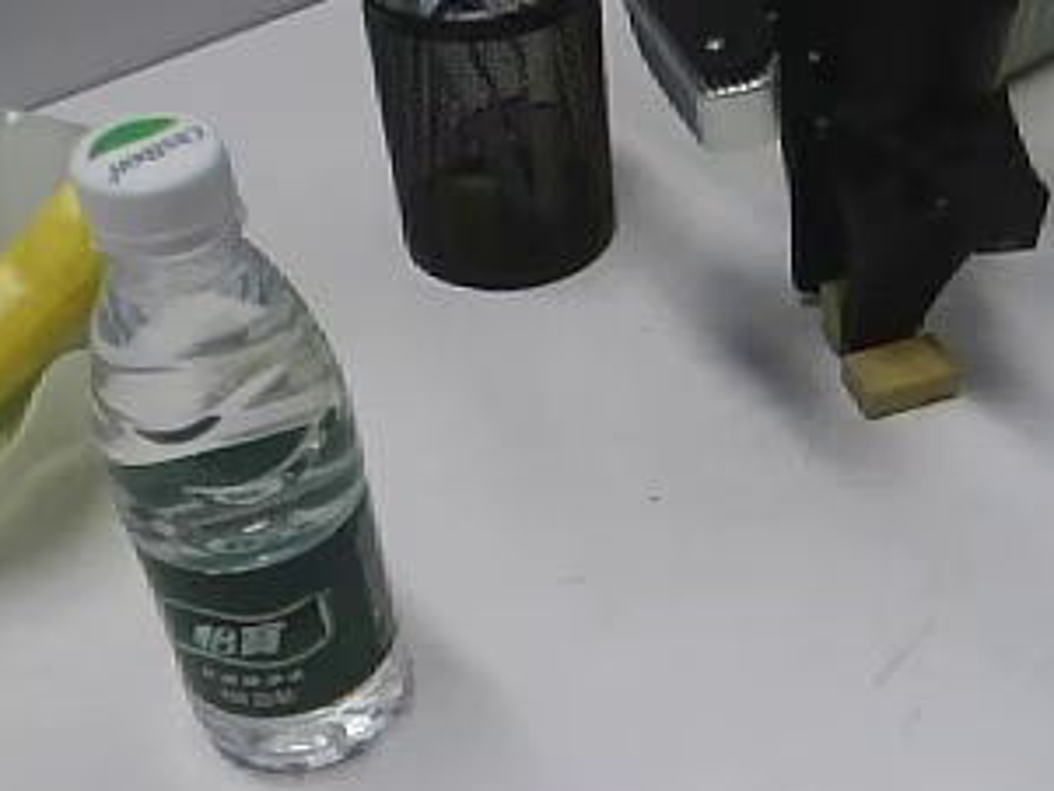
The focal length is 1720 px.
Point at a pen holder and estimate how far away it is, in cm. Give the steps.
Pixel: (488, 96)
Endpoints: (379, 104), (602, 91)
Size in the image = √((602 − 379)² + (104 − 91)²) = 223 px
True size ≈ 7.3 cm
Distance = focal length × true size / size in the image = 1720 × 7.3 / 223 = 56.3 cm
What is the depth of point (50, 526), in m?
0.524
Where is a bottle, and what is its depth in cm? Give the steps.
Pixel: (225, 411)
Endpoints: (108, 473), (349, 410)
Size in the image = √((349 − 108)² + (473 − 410)²) = 249 px
True size ≈ 5.5 cm
Distance = focal length × true size / size in the image = 1720 × 5.5 / 249 = 38.0 cm
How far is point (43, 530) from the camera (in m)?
0.524
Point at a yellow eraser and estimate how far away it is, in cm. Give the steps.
Pixel: (901, 376)
Endpoints: (850, 390), (955, 362)
Size in the image = √((955 − 850)² + (390 − 362)²) = 109 px
True size ≈ 3.4 cm
Distance = focal length × true size / size in the image = 1720 × 3.4 / 109 = 53.7 cm
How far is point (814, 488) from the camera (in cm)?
51.9
